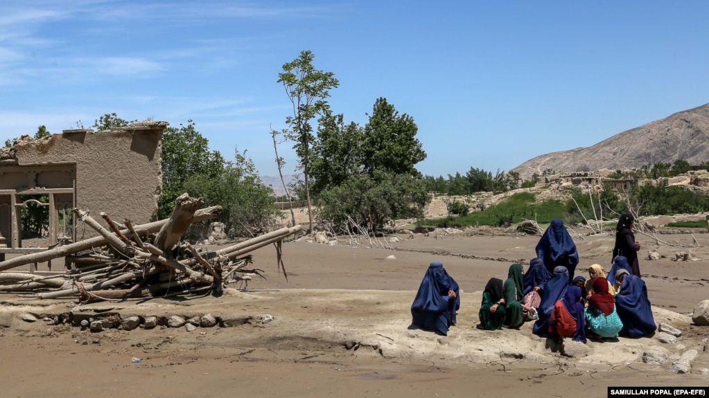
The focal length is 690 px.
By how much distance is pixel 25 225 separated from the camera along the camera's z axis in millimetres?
29203

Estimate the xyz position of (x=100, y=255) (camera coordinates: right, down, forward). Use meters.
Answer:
(-4.11, 0.92, 11.26)

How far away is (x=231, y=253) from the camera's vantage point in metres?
11.4

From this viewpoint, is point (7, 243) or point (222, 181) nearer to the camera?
point (7, 243)

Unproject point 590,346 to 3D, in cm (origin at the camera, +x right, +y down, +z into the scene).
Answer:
(270, 169, 794)

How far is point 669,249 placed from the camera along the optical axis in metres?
19.2

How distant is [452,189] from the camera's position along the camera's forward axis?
61.1 meters

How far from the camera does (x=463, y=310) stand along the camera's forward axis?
9.34m

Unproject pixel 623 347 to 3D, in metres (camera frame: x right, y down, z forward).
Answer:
(3.07, 1.70, 7.94)

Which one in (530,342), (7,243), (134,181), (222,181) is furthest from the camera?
(222,181)

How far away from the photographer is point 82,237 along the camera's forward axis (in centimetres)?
1247

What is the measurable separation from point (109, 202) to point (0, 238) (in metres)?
3.50

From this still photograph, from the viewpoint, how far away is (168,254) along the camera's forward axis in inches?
417

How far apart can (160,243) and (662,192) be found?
3429 centimetres

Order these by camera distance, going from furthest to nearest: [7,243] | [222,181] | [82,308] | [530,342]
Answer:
1. [222,181]
2. [7,243]
3. [82,308]
4. [530,342]

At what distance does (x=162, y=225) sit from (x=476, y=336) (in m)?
5.29

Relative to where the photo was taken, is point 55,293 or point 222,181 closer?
point 55,293

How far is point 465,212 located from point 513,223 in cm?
912

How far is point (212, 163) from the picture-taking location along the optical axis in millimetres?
30719

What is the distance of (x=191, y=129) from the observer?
29859 millimetres

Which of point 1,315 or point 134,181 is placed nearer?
point 1,315

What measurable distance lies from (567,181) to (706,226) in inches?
851

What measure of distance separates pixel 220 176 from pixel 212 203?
5.07 ft
